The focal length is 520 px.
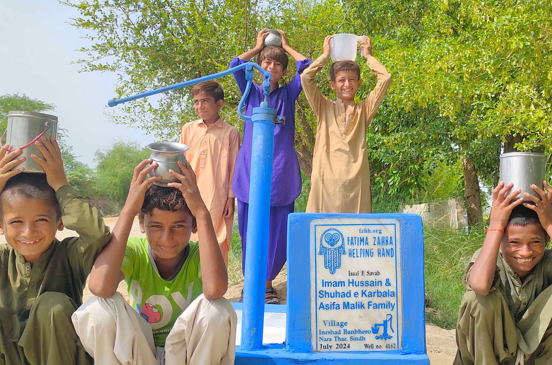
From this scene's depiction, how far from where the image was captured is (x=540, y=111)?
422 centimetres

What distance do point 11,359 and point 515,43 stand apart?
419 centimetres

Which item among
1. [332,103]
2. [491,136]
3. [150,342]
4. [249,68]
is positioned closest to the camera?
[150,342]

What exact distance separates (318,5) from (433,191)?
384 centimetres

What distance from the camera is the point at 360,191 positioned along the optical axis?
3.51 metres

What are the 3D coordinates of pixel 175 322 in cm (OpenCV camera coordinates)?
(-44, 61, 225)

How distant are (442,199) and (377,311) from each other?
6726 millimetres

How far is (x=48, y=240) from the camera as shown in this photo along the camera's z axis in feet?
7.49

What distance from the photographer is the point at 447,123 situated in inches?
250

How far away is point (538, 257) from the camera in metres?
2.39

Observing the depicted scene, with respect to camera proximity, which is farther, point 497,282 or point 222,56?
point 222,56

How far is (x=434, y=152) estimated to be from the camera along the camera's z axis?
20.8 feet

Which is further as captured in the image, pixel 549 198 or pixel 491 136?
pixel 491 136

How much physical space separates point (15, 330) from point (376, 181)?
5661 mm

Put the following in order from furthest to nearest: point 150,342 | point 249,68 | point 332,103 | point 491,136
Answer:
point 491,136 → point 332,103 → point 249,68 → point 150,342

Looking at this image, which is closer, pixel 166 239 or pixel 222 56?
pixel 166 239

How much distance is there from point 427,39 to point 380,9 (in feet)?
6.27

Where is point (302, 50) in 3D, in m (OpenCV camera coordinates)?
(0.37, -1.85, 7.26)

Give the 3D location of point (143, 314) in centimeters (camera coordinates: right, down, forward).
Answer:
(-62, 61, 239)

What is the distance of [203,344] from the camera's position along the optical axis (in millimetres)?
2072

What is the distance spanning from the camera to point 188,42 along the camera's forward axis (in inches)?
273

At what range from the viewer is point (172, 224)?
7.76 ft

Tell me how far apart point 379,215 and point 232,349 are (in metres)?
0.89
